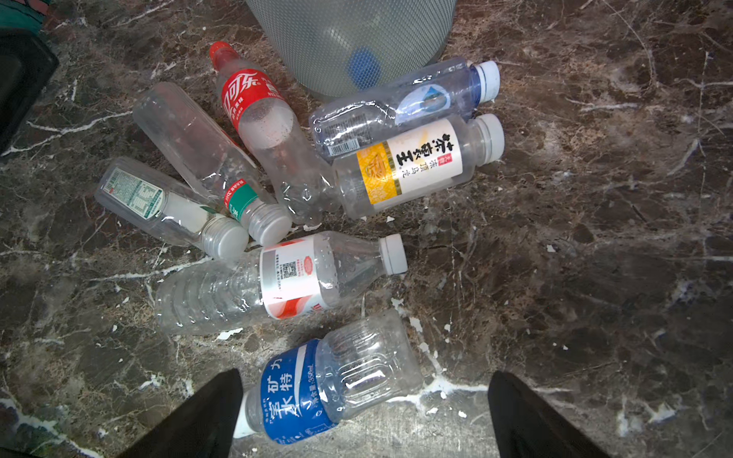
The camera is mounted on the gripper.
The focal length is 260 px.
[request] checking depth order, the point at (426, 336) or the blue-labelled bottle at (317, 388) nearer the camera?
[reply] Looks like the blue-labelled bottle at (317, 388).
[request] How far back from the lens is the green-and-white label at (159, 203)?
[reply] Depth: 10.0 in.
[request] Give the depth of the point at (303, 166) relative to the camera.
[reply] Maybe 9.3 in.
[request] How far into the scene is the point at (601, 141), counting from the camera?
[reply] I'd estimate 9.7 in.
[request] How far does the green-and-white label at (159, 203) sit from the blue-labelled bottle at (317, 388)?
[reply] ~8.9 in
